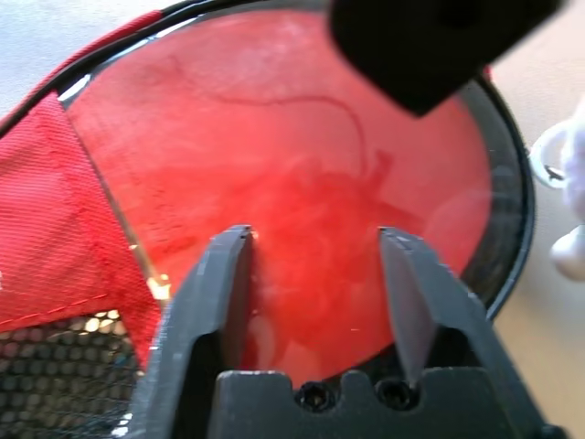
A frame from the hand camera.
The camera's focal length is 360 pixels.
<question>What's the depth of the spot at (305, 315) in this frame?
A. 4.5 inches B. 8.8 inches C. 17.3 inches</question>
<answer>A.</answer>
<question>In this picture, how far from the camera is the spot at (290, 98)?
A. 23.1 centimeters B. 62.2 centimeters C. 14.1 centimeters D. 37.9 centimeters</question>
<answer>C.</answer>
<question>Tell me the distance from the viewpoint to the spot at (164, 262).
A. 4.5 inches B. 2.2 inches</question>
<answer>A.</answer>
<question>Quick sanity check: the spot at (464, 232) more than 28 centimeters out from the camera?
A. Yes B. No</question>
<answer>B.</answer>
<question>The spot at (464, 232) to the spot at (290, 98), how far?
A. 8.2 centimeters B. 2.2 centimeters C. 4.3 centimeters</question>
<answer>A.</answer>
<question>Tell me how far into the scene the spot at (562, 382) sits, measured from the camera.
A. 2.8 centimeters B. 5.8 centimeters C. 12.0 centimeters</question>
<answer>C.</answer>
